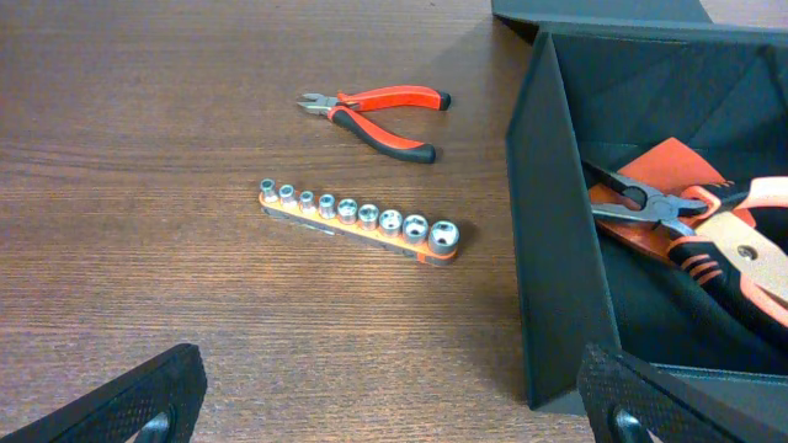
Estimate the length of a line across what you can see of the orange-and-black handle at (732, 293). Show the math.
True size ≈ 1.9 cm
Endpoints: (721, 306), (747, 276)
Size in pixels = √((747 - 721)² + (306 - 276)²) = 40 px
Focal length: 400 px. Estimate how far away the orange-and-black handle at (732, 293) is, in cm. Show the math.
Depth = focal length × true size / size in pixels = 400 × 1.9 / 40 = 19.0 cm
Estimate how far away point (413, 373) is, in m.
0.197
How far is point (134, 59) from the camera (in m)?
0.334
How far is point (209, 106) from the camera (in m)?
0.302
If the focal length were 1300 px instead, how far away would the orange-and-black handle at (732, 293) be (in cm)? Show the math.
Depth = focal length × true size / size in pixels = 1300 × 1.9 / 40 = 61.8 cm
